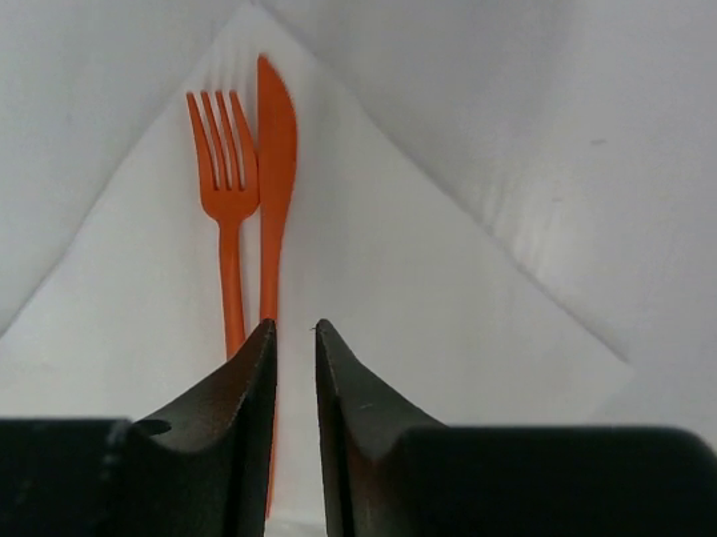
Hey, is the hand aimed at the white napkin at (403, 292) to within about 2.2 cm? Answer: No.
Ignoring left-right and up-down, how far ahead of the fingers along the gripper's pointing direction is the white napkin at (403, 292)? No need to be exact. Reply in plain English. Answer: The fingertips would come level with the white napkin at (403, 292) after a forward move of 4 cm.
